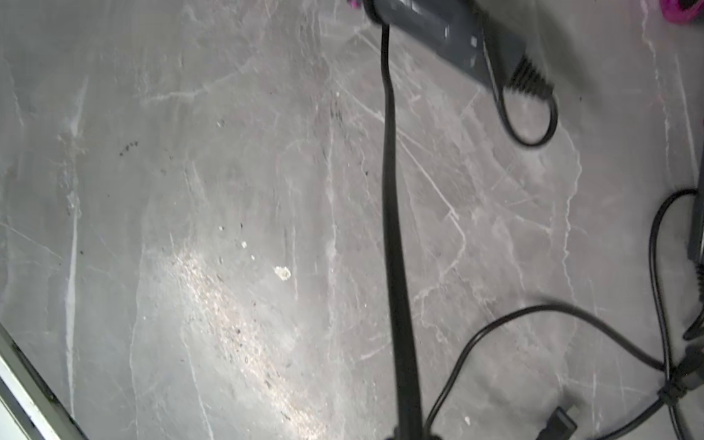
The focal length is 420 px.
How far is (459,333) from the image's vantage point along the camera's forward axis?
318 millimetres

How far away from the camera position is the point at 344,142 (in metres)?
0.334

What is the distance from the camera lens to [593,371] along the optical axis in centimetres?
30.5

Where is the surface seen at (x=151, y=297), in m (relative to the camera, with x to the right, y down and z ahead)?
(-0.153, 0.056, 0.350)

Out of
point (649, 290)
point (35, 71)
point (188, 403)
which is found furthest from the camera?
point (35, 71)

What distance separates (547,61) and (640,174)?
0.109 meters

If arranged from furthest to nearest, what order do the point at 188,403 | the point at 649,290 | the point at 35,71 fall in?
1. the point at 35,71
2. the point at 188,403
3. the point at 649,290

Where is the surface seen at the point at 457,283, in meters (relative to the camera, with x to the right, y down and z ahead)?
(0.084, 0.046, 0.320)

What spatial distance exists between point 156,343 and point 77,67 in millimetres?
214

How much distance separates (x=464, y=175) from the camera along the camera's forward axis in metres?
0.321

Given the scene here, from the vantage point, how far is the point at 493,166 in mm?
319

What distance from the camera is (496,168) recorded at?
0.318 m

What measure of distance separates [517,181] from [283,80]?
0.197m

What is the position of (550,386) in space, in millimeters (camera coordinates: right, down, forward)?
(153, 119, 308)

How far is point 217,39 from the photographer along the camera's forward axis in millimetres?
350

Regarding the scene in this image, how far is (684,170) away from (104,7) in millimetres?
472

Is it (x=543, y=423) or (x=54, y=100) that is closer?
(x=543, y=423)

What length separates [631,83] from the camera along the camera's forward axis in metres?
0.307

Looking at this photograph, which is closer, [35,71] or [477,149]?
[477,149]

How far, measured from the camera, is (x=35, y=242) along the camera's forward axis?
0.363m

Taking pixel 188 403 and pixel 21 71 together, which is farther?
pixel 21 71

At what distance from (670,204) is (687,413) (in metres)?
0.149

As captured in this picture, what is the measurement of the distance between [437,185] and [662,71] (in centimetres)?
19.3
